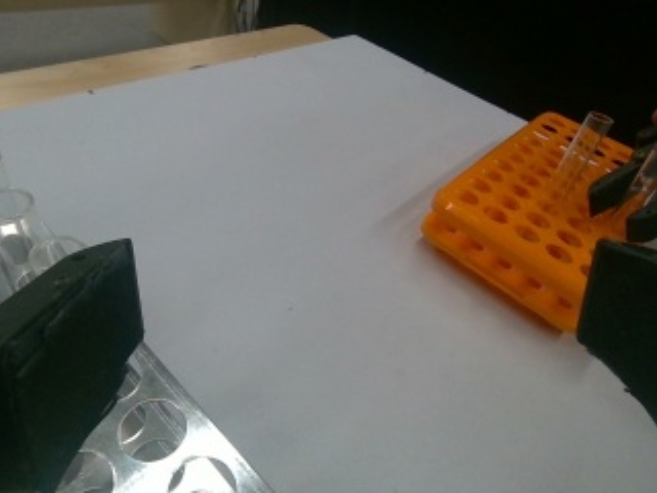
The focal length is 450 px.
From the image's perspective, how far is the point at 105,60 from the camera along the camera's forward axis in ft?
1.556

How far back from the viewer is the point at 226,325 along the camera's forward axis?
0.798ft

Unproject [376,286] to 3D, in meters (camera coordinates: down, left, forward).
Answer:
(0.026, -0.031, 0.291)

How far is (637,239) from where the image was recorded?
281 millimetres

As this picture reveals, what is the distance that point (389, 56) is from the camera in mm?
609

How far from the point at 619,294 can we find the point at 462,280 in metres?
0.235

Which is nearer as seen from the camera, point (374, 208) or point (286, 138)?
point (374, 208)

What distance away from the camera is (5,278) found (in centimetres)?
15.1

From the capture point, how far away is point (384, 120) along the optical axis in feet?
1.534

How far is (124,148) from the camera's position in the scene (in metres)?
0.337

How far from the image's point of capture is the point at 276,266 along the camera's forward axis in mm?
284

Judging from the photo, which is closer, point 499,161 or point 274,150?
point 499,161

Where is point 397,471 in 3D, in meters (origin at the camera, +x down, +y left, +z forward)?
(0.105, -0.032, 0.208)

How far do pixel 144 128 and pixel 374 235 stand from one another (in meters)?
0.210

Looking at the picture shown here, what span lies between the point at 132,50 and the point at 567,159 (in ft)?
6.475

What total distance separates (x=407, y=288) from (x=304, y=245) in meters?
0.074
